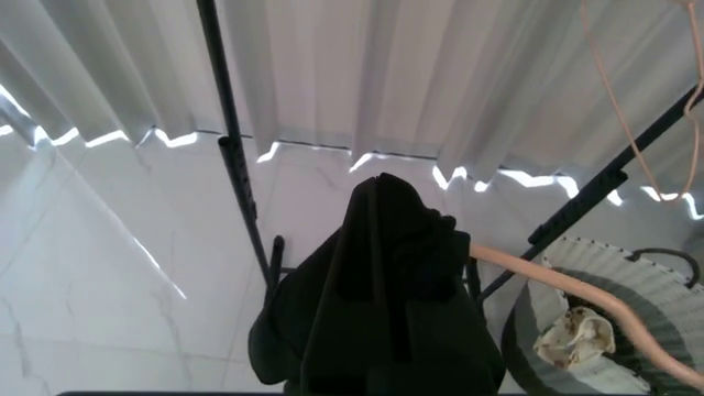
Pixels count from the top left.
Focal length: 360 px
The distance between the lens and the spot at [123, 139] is 1535 millimetres.
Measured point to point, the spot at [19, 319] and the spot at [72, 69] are 864 millimetres apart.
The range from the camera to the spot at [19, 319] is 1104 millimetres.
